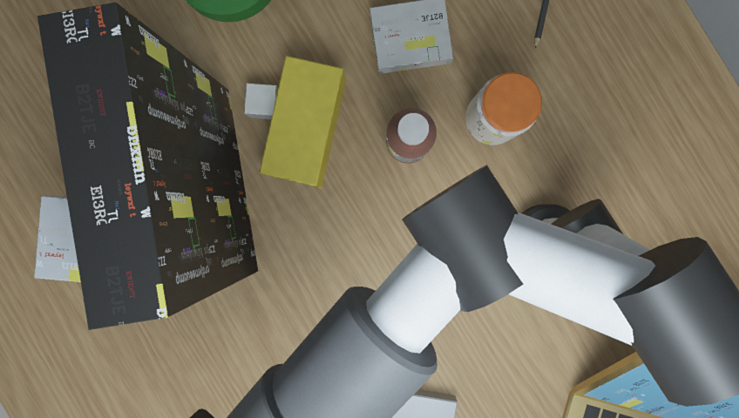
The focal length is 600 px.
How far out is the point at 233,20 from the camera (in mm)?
694

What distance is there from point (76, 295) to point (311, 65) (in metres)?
0.386

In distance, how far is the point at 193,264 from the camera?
0.473 metres

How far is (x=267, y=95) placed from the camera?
0.668 m

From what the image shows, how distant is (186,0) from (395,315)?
1.638 ft

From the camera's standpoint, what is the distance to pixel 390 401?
1.099 feet

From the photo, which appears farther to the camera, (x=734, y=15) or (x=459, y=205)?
(x=734, y=15)

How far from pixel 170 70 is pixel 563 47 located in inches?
17.40

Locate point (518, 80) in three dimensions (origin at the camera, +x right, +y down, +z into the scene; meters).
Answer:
(0.145, -0.125, 0.587)

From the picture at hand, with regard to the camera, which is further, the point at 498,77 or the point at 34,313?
the point at 34,313

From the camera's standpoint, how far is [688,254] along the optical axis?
0.287 metres

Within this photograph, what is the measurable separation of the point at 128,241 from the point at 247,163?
309mm

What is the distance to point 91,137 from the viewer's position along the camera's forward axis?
1.326ft

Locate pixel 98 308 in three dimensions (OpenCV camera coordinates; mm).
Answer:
(-182, 67, 404)

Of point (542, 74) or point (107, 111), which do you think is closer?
point (107, 111)

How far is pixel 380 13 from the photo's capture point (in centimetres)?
67.3

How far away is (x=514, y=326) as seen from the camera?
0.697 m

